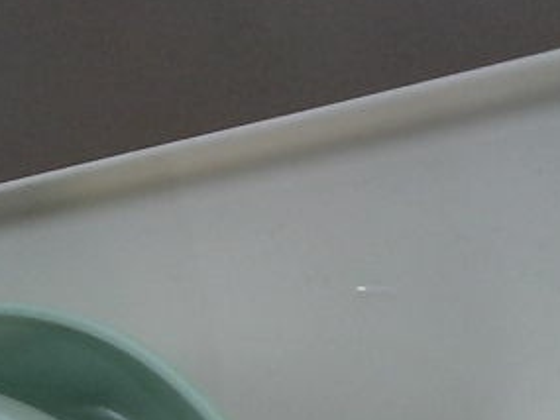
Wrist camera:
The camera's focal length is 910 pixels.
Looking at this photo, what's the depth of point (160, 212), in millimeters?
around 252 millimeters
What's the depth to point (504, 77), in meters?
around 0.235 meters
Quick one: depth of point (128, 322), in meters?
around 0.252 meters
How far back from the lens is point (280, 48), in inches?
around 9.9 inches
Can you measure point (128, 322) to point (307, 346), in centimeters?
around 5.1 centimeters
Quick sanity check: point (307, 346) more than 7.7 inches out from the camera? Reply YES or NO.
YES
